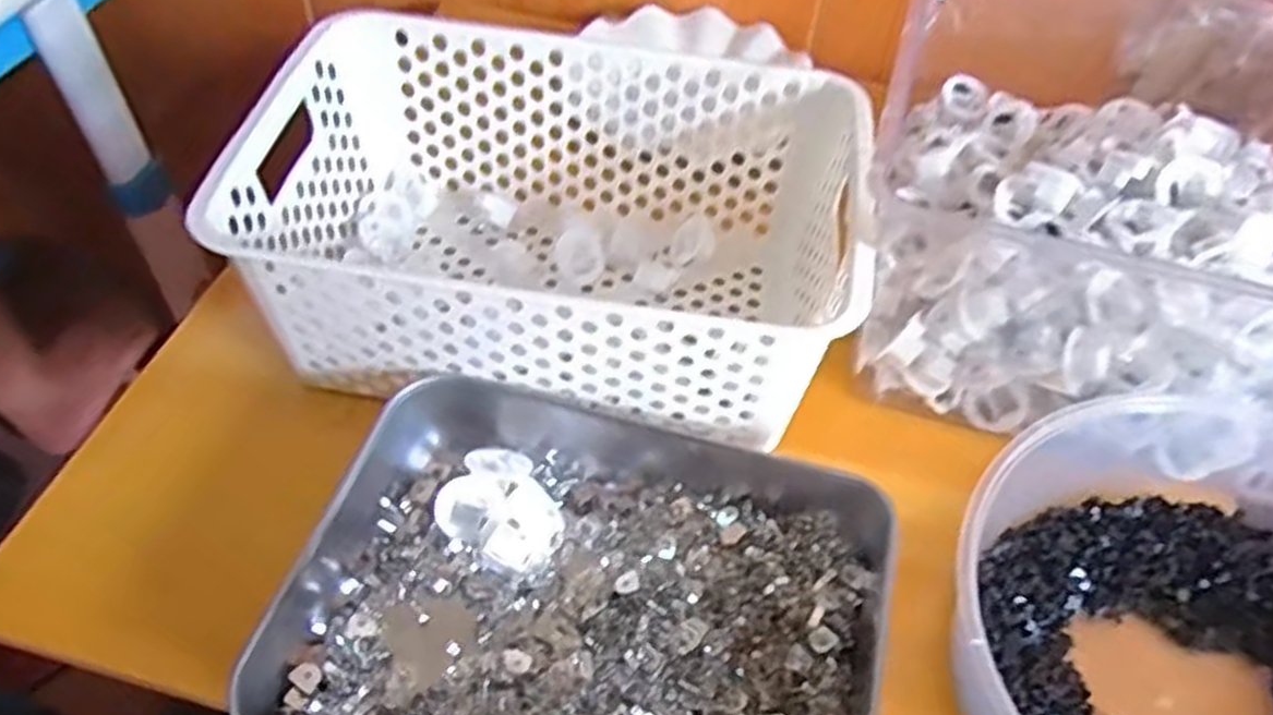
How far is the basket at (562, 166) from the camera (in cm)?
47.9
